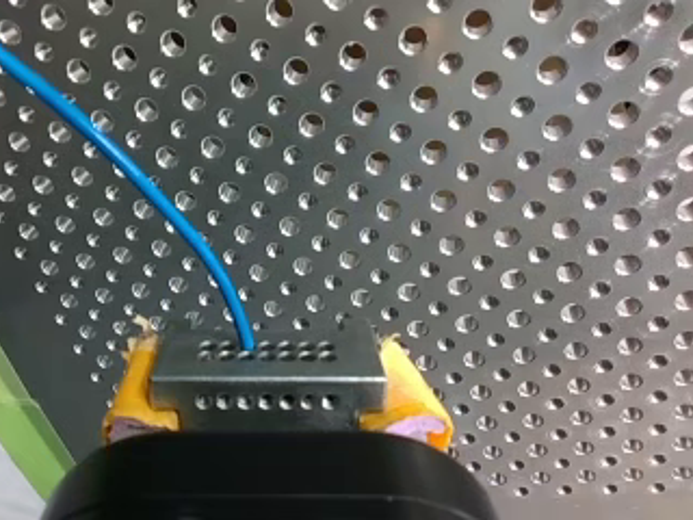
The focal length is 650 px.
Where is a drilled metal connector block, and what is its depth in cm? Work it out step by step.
Position in the image: (299, 384)
Edge pixels: (151, 387), (383, 373)
Span in the image = √((383 - 151)² + (387 - 373)²) = 232 px
Physical span ≈ 3.8 cm
Depth = focal length · physical span / span in the image = 650 · 3.8 / 232 = 10.6 cm
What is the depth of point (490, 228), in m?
0.247
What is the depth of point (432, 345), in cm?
28.6
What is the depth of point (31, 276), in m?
0.313
